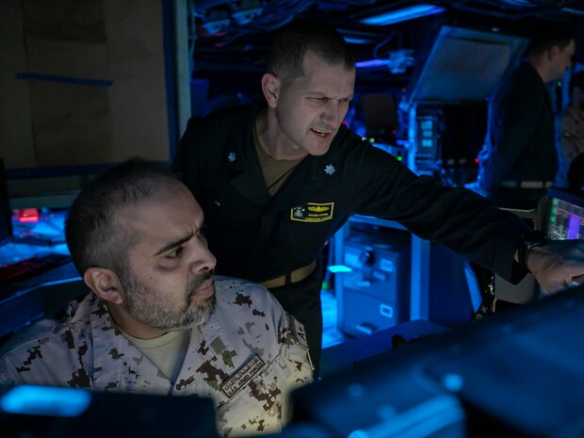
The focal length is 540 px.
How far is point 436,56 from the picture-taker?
432 cm

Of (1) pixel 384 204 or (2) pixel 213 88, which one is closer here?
(1) pixel 384 204

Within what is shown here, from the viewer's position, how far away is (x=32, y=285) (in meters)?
2.28

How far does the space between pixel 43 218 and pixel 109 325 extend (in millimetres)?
1987

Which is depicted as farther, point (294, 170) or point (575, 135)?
point (575, 135)

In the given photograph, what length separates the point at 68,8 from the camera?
7.45ft

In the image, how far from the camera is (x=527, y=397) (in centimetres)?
34

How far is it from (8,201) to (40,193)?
135 millimetres

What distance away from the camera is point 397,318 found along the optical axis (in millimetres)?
3562

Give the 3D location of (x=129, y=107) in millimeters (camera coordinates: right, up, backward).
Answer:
(-755, 517, -2494)

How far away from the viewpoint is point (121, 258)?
1267mm

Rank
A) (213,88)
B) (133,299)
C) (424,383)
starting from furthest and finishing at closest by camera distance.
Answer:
1. (213,88)
2. (133,299)
3. (424,383)

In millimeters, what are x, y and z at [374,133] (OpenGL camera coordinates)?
(793, 824, -5160)

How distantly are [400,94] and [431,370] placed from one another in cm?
850

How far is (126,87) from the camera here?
2.47m

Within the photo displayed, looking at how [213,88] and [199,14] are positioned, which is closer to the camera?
[199,14]

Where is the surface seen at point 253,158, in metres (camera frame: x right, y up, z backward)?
(-0.13, 0.21, -1.84)

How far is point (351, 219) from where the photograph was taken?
3.89 metres

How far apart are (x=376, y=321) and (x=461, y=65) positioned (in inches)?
91.1

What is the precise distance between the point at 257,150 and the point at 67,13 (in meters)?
1.11

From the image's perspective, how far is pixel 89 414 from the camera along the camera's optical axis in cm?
31

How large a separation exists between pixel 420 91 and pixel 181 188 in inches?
138

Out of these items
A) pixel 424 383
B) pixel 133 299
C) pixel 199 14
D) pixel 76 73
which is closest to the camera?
pixel 424 383
